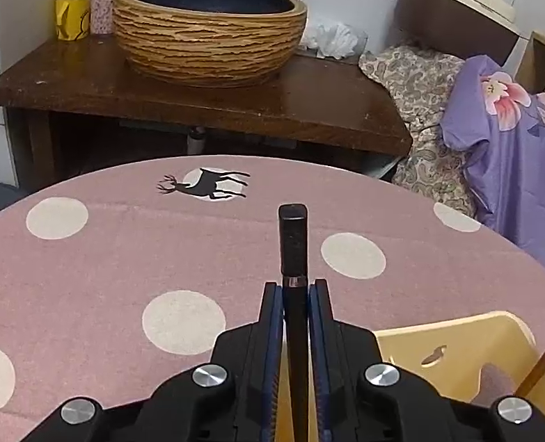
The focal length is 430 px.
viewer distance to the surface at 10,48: 0.696 m
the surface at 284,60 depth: 0.766 m
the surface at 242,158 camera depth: 0.574 m
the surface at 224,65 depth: 0.683 m
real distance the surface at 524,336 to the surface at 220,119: 0.590 m
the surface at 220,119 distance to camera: 0.690 m
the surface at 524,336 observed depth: 0.193 m
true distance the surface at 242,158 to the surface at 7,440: 0.446 m
